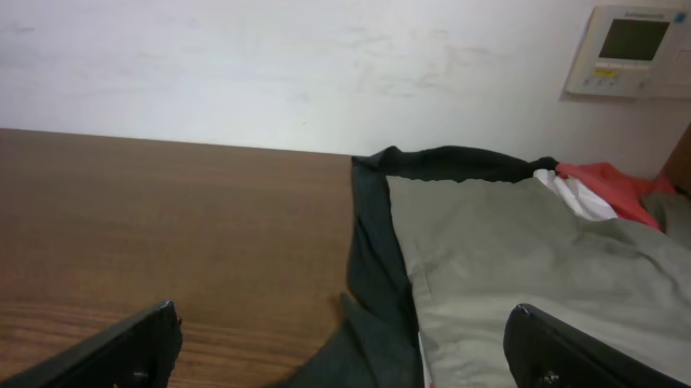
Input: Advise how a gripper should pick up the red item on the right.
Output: pinch a raised fold and lift gently
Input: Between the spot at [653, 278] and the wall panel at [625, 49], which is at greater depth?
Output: It's the wall panel at [625, 49].
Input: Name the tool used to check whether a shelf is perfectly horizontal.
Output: a spirit level
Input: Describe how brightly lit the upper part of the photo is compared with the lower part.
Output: brighter at the top
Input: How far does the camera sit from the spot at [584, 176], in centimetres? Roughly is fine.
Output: It's roughly 55cm from the lens.
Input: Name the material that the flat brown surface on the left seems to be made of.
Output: wood or wood-look laminate
